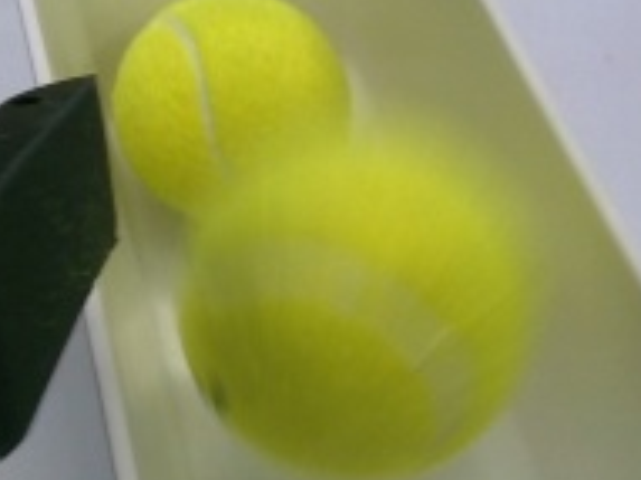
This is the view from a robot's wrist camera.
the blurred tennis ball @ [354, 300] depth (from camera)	13.3 centimeters
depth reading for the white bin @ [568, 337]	15.5 centimeters
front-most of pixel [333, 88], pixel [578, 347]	pixel [578, 347]
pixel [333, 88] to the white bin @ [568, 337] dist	8.8 centimeters
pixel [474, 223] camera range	13.9 centimeters
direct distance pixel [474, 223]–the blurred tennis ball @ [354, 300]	2.8 centimeters
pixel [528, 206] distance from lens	15.5 centimeters
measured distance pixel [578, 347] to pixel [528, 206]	3.1 centimeters
